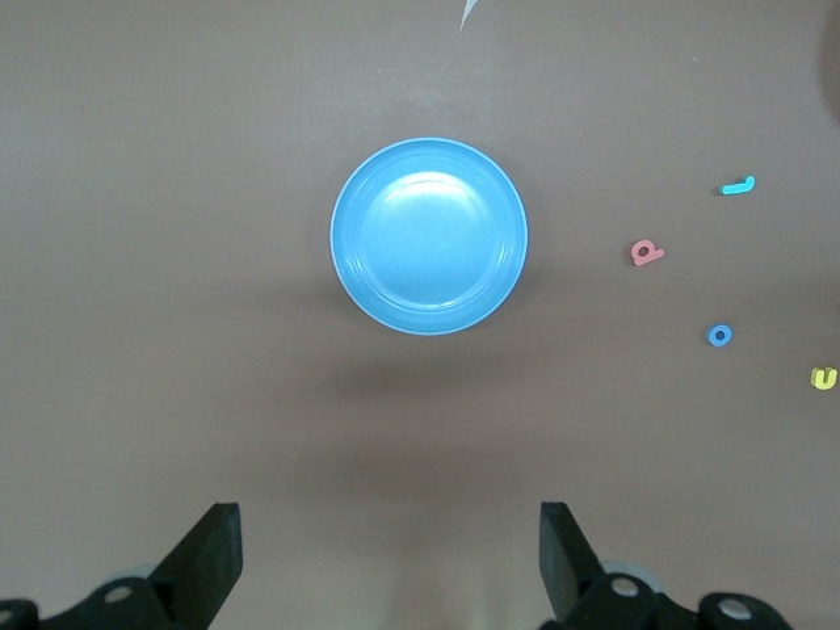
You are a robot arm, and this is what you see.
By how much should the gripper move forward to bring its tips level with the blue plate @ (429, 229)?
approx. 37.2 cm
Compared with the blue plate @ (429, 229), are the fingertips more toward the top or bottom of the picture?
bottom
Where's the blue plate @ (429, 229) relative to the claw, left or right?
right
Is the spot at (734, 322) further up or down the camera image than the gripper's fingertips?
up
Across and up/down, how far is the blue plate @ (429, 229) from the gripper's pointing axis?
right: 1.6 cm / up: 12.4 cm
